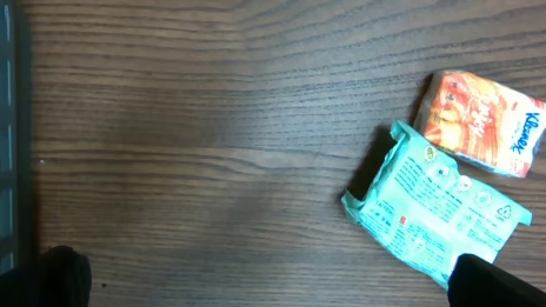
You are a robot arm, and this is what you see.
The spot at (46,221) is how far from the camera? Seen from the camera, the spot at (46,221) lies at a depth of 260 millimetres.
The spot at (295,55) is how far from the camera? Seen from the camera, the spot at (295,55) lies at a depth of 266 millimetres.
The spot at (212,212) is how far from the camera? Seen from the camera, the spot at (212,212) lies at a depth of 268 millimetres.
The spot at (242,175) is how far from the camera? Seen from the camera, the spot at (242,175) lies at a depth of 268 millimetres.
